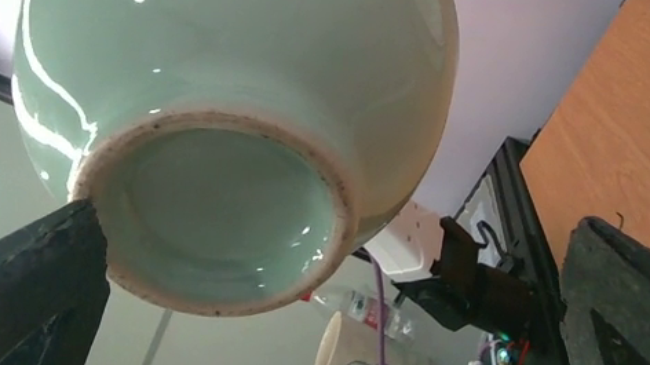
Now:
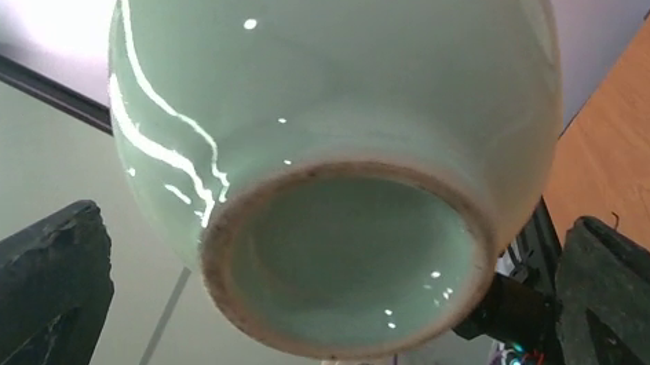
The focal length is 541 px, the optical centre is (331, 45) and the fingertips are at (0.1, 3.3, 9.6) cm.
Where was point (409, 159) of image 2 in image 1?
[273, 116]
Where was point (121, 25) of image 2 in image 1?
[23, 6]
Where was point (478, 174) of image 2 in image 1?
[346, 138]
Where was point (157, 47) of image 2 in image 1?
[45, 20]
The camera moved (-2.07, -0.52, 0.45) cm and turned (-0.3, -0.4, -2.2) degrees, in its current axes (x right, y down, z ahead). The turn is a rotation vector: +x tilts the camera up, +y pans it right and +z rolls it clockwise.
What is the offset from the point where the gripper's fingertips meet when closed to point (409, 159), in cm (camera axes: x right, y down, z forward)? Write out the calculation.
Match in image 1: (273, 116)
Lens distortion: small
With the camera's turn undone = (273, 116) rotated by (0.3, 0.4, 2.2) degrees = (274, 111)
Parallax in x = 274 - 409 = -135 px
Pixels from centre = 274 - 331 = -57 px
Depth = (focal length * move right - pixels from centre * move ahead) / parallax = (541 * (-2.07) - (-57) * 0.45) / (-135) = (-1119.87 - (-25.65)) / (-135) = -1094.22 / (-135) = 8.1 cm
Right of the camera = (x - centre x) * depth / focal length = (409 - 331) * 8.1 / 541 = 1.2 cm
Down from the camera = (y - centre y) * depth / focal length = (159 - 45) * 8.1 / 541 = 1.7 cm
Offset = (right, down, depth) - fingertips = (1.2, 1.7, 8.1) - (0.1, 3.3, 9.6) = (1.1, -1.6, -1.5) cm
Between the fingers? no
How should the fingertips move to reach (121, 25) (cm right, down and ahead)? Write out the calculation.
Match in image 1: (23, 6)
Lens distortion: small
With the camera's turn undone = (23, 6) rotated by (0.3, 0.4, 2.2) degrees = (30, -8)
Parallax in x = 30 - 121 = -91 px
Pixels from centre = 30 - 331 = -301 px
Depth = (focal length * move right - pixels from centre * move ahead) / parallax = (541 * (-2.07) - (-301) * 0.45) / (-91) = (-1119.87 - (-135.45)) / (-91) = -984.42 / (-91) = 10.8 cm
Right of the camera = (x - centre x) * depth / focal length = (121 - 331) * 10.8 / 541 = -4.2 cm
Down from the camera = (y - centre y) * depth / focal length = (25 - 45) * 10.8 / 541 = -0.4 cm
Offset = (right, down, depth) - fingertips = (-4.2, -0.4, 10.8) - (0.1, 3.3, 9.6) = (-4.3, -3.7, 1.2) cm
Between the fingers? no
